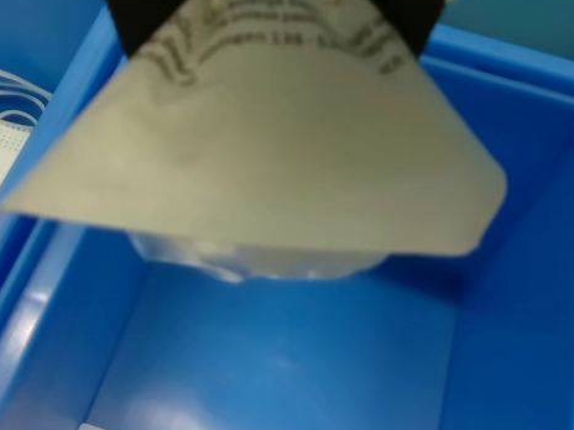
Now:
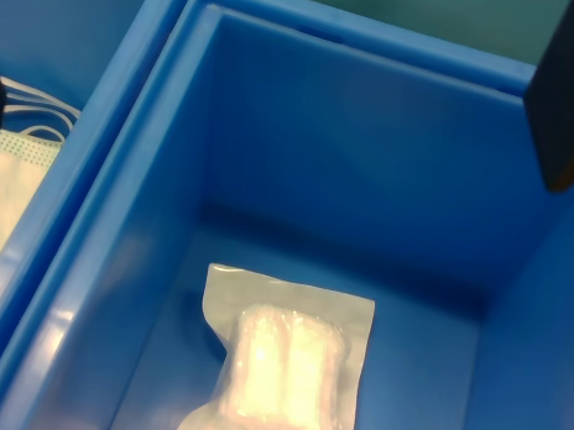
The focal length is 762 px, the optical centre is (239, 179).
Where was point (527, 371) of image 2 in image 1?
[500, 351]
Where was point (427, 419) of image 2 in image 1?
[402, 400]
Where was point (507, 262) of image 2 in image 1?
[481, 245]
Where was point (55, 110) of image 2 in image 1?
[28, 94]
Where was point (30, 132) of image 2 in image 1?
[3, 117]
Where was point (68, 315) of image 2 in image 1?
[43, 297]
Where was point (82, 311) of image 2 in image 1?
[56, 294]
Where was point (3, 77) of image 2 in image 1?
out of view
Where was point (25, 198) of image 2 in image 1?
out of view
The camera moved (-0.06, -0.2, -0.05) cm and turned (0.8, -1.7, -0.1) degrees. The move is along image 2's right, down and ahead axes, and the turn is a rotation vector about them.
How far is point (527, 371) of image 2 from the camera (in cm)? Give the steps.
Match in image 1: (500, 351)
Lens distortion: small
With the camera's turn undone = (500, 351) rotated by (-0.8, 1.7, 0.1) degrees = (526, 365)
Disparity in y = 365 − 371 = -6 px, too small to triangulate
Depth ≈ 25.5 cm
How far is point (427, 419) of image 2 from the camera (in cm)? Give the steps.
Match in image 1: (402, 400)
Lens distortion: small
With the camera's turn undone = (402, 400) rotated by (-0.8, 1.7, 0.1) degrees = (426, 413)
Disparity in y = 413 − 419 = -6 px, too small to triangulate
Depth ≈ 30.4 cm
